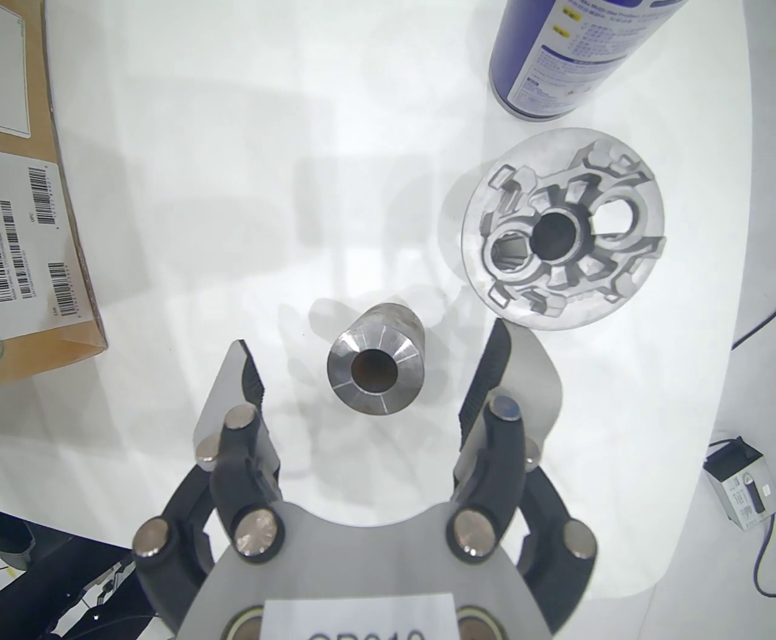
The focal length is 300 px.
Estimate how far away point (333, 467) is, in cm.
18.7
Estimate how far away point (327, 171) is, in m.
0.14
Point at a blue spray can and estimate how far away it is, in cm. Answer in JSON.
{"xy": [565, 53], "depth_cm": 7.8}
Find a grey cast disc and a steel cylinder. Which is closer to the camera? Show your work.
Grey cast disc: pixel (559, 229), depth ≈ 8.9 cm
Steel cylinder: pixel (375, 363), depth ≈ 11.5 cm
Compare the depths: 8.9 < 11.5
Closer: grey cast disc
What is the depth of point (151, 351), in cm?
18.9
